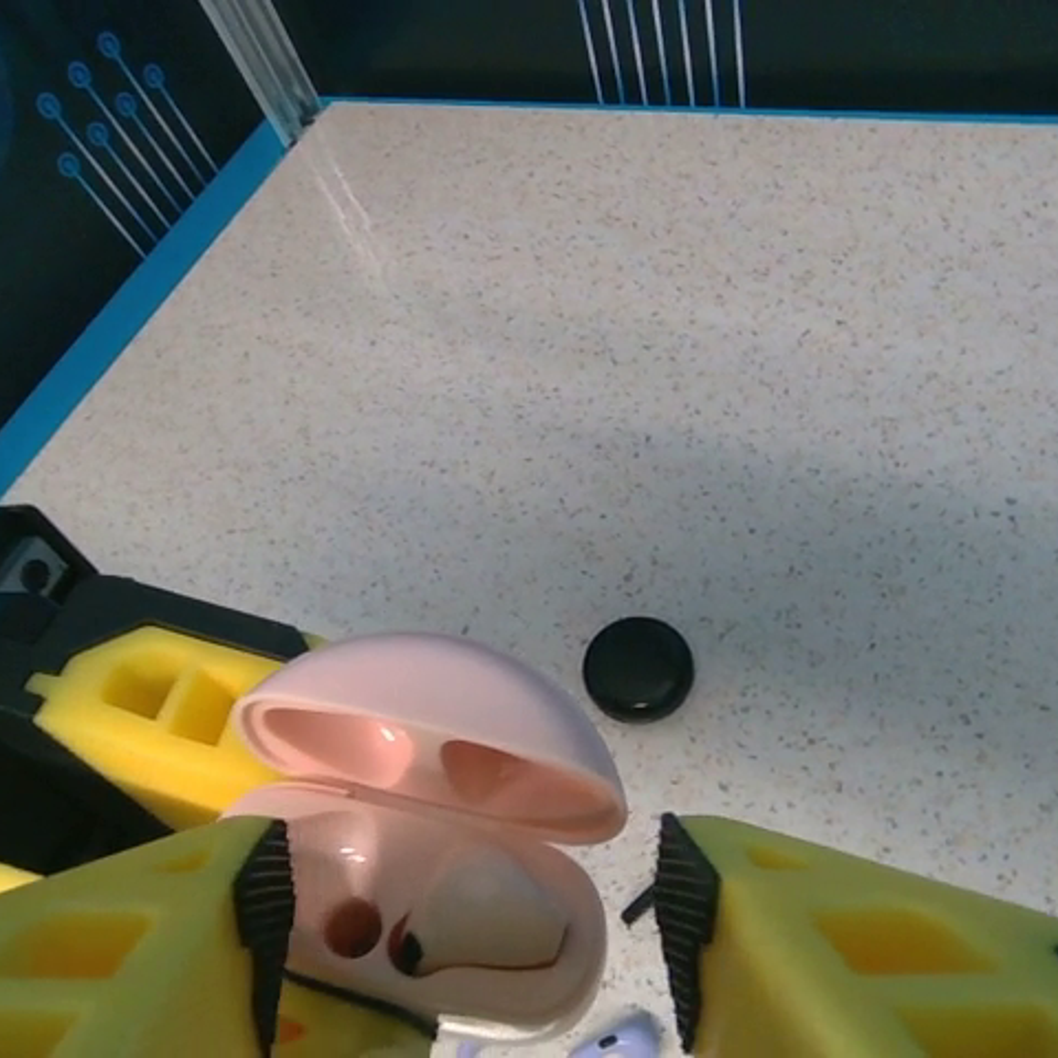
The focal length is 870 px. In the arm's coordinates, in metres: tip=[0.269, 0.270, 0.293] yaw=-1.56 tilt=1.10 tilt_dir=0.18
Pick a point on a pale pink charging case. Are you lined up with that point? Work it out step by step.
Pale pink charging case: pixel (424, 748)
Where the gripper would land, going straight down: (483, 867)
Error right in the image ≈ -0.005 m
Error up in the image ≈ 0.012 m
Image right, in the arm's axes = (cos(yaw), sin(yaw)) = (cos(-1.56), sin(-1.56)) = (0.011, -1.000)
Image up, in the arm's axes = (-sin(yaw), cos(yaw)) = (1.000, 0.011)
Move = error right × image right + error up × image up = -0.005 × (0.011, -1.000) + 0.012 × (1.000, 0.011) = (0.012, 0.005) m
New position = tip + move = (0.269, 0.270) + (0.012, 0.005) = (0.281, 0.275) m
Distance to move = √(0.012² + 0.005²) = 0.013 m
Lined up (within 0.02 m)? 0.013 < 0.02, so yes
